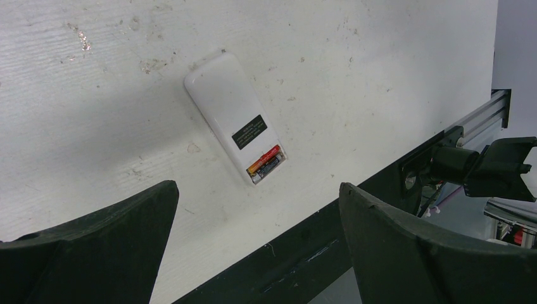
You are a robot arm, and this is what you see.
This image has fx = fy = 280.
Q1. Along the line the hand is pointing, how far ahead of the fingertips does the small black sticker seen at (254, 128) lie (inches)?
A1. 4 inches

